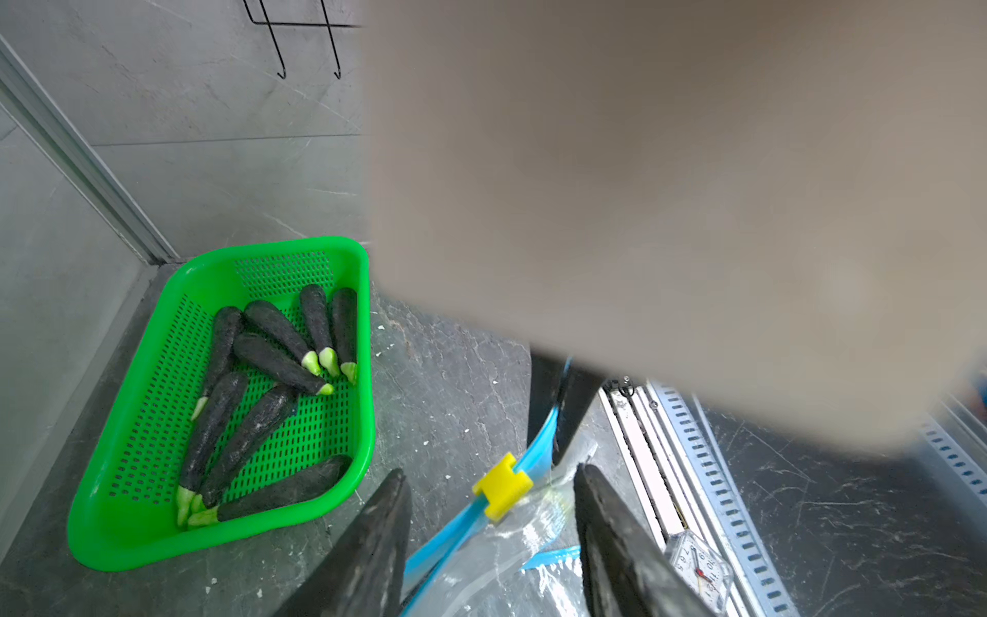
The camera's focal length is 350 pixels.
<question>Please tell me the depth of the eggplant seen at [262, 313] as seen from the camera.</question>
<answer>51.4 centimetres</answer>
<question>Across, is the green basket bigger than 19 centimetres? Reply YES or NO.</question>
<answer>YES</answer>
